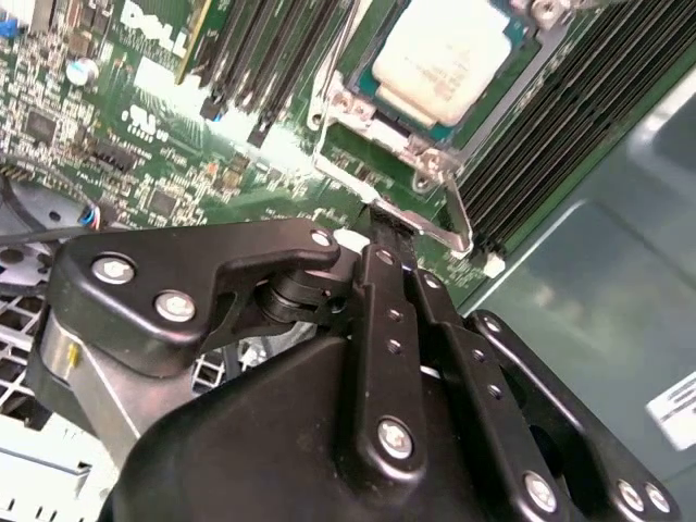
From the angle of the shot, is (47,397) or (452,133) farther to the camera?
(452,133)

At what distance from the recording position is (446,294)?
12.8cm

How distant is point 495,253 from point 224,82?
0.143 meters

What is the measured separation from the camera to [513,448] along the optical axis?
0.071 m

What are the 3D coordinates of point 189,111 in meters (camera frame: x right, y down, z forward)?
(-0.067, -0.063, 0.184)

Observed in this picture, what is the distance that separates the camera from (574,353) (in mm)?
165

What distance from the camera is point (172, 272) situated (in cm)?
7.6

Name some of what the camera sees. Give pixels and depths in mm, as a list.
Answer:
- cpu [440, 56]: 165 mm

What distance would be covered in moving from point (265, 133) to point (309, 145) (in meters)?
0.020

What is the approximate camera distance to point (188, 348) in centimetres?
6.8

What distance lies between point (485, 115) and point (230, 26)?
0.109 meters

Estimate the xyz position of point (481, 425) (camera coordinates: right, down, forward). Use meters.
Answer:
(0.023, 0.029, 0.075)

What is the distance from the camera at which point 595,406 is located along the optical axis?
148 mm

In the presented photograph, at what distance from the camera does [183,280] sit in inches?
2.99

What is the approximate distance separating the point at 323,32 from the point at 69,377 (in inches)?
5.80

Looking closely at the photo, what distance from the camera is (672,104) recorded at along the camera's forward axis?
0.179 meters

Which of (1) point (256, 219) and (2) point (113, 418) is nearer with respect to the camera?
(2) point (113, 418)

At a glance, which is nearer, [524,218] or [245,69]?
[245,69]
